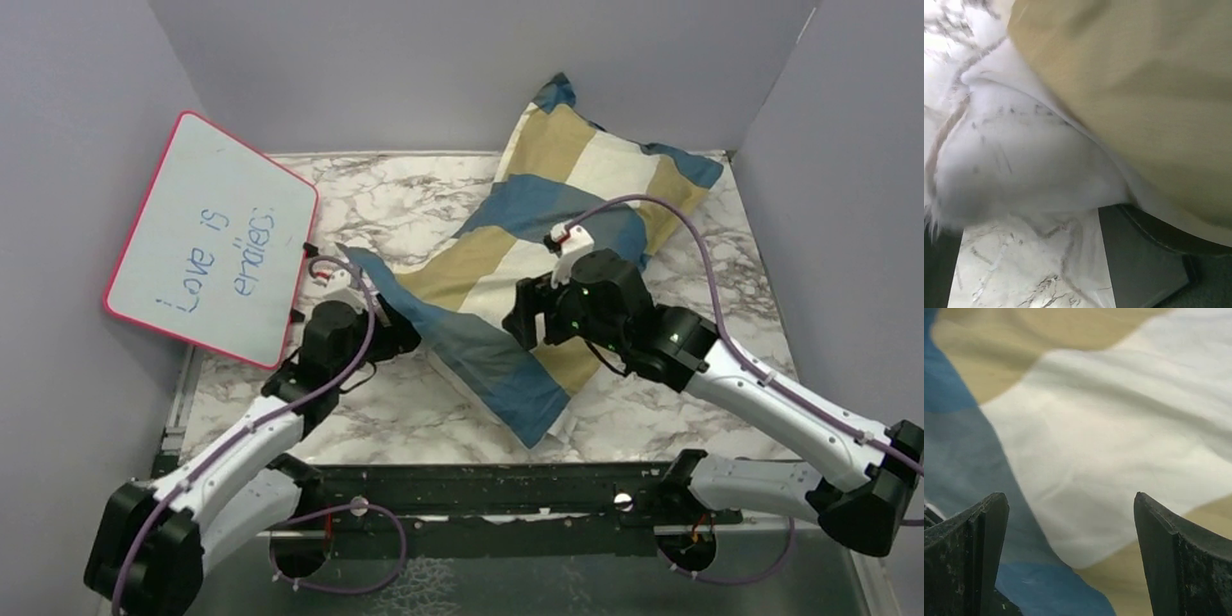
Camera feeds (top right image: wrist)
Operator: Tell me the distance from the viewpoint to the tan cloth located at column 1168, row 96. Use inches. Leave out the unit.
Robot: 4.3
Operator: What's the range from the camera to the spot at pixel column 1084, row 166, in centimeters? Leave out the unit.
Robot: 12.3
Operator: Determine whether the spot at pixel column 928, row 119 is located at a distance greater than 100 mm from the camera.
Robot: Yep
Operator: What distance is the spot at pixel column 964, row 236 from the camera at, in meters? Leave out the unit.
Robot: 0.226
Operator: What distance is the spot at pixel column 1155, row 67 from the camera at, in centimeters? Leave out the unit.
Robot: 11.0
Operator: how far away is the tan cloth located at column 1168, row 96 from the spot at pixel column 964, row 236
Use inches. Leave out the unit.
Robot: 7.8
